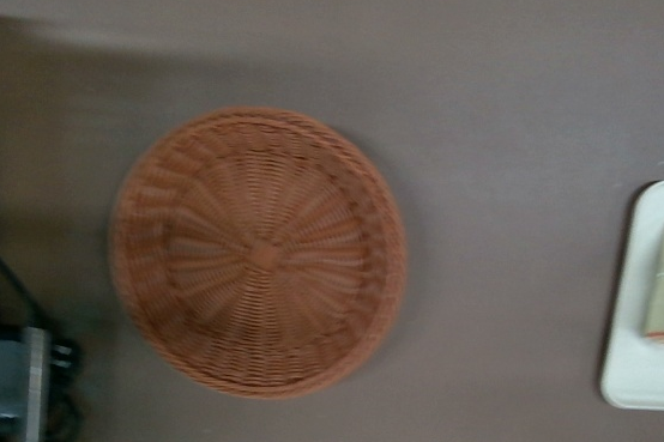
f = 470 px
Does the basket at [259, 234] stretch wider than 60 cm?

No

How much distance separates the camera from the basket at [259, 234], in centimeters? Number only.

50.1

